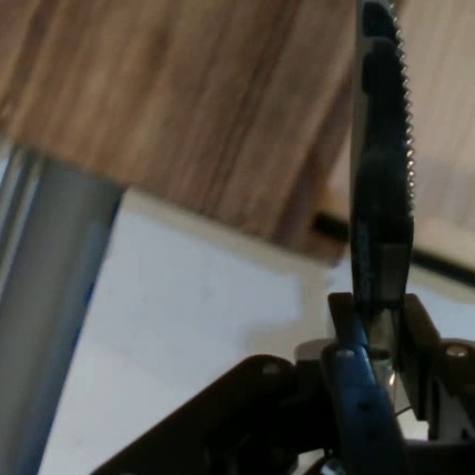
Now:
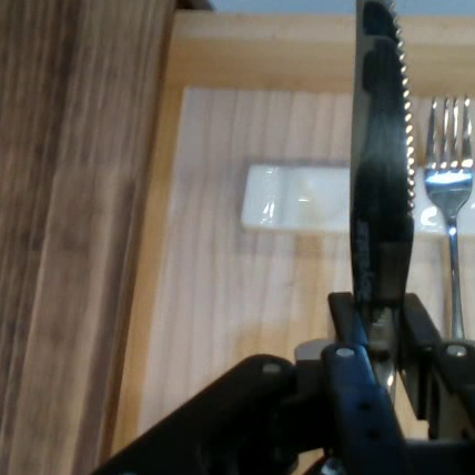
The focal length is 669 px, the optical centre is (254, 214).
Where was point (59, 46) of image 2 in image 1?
out of view
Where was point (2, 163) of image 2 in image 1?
out of view
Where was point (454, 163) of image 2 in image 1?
out of view
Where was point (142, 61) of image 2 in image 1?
out of view
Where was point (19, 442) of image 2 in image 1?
[272, 96]
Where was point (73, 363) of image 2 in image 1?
[338, 35]
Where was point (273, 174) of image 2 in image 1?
out of view
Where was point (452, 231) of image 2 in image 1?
out of view
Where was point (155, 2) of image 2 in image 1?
out of view
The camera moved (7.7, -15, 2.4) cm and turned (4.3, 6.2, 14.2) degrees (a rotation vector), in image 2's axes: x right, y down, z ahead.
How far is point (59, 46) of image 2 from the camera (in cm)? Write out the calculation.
Same point in image 1: out of view, so can't triangulate
Depth ≈ 37.9 cm
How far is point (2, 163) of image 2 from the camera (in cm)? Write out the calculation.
Same point in image 1: out of view, so can't triangulate
Depth ≈ 37.6 cm
